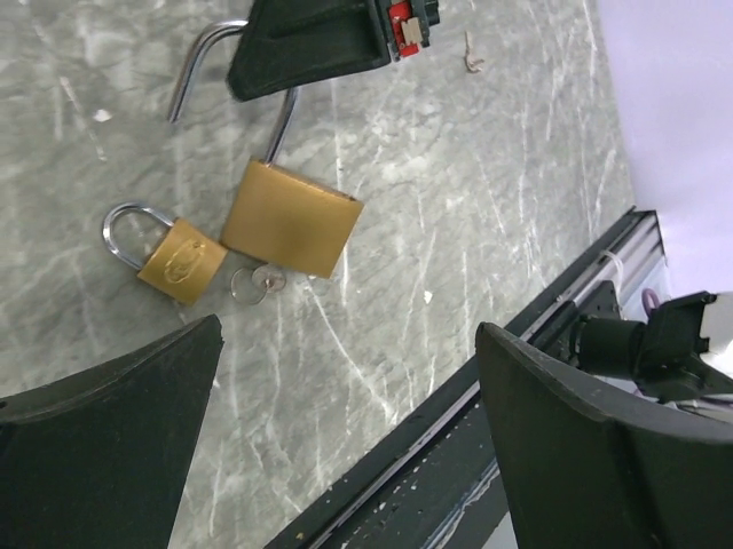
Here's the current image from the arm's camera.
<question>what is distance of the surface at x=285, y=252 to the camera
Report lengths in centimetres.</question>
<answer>roughly 25.3 centimetres</answer>
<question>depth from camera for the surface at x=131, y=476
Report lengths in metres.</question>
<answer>roughly 0.094 metres</answer>
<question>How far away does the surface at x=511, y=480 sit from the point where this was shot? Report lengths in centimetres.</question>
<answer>roughly 11.3 centimetres</answer>
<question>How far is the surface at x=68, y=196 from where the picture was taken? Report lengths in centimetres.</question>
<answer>roughly 20.8 centimetres</answer>
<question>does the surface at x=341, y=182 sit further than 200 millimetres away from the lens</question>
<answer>yep</answer>
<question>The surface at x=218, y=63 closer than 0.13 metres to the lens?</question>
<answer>nope</answer>
